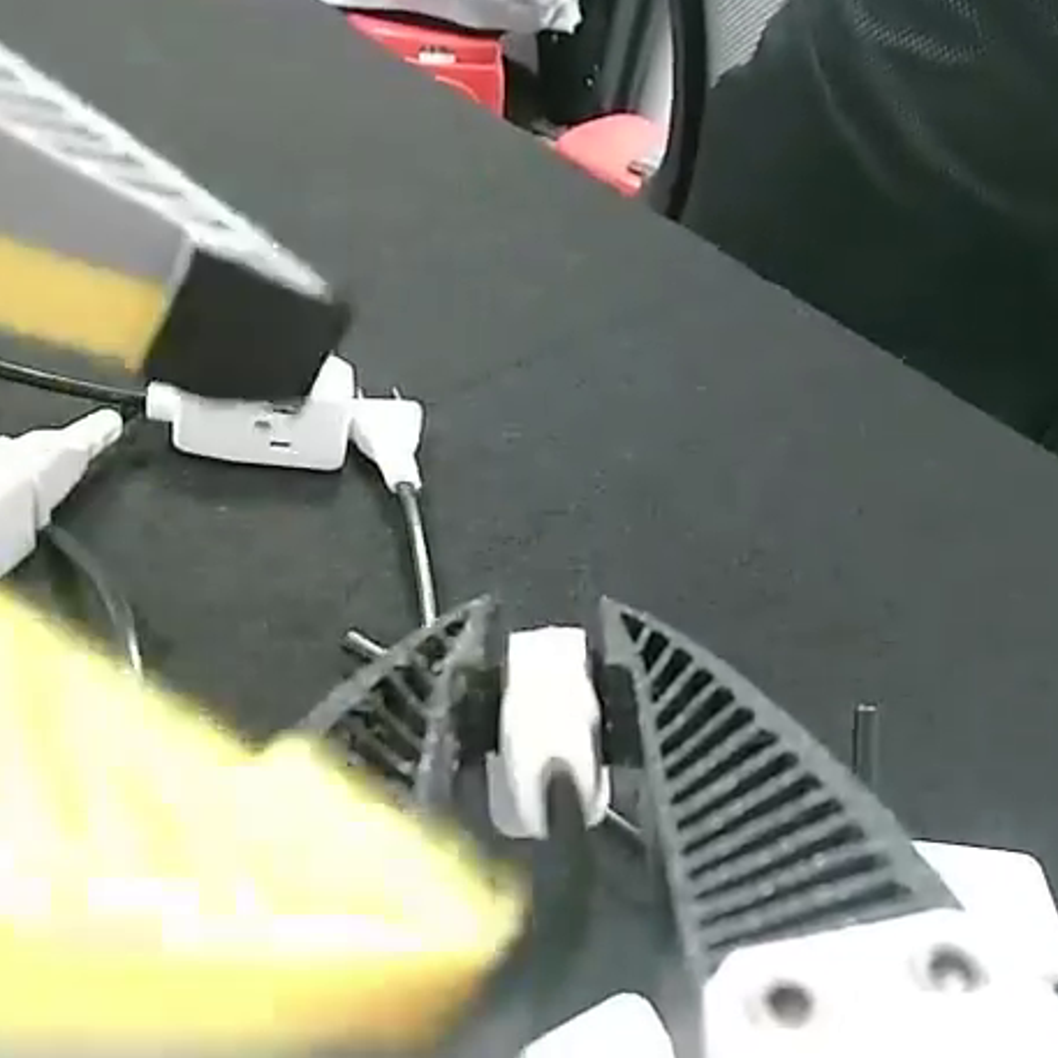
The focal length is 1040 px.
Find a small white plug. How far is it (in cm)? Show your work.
Position in the image: (540, 728)
Edge pixels: (499, 736), (601, 728)
Size in pixels = sqrt((601 - 499)^2 + (736 - 728)^2) = 102 px
True size: about 1.2 cm
Depth = focal length * true size / size in pixels = 1040 * 1.2 / 102 = 12.2 cm
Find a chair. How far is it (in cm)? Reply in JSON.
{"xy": [989, 207], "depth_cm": 58.8}
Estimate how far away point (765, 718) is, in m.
0.106
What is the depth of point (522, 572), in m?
0.304
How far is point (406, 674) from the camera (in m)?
0.115
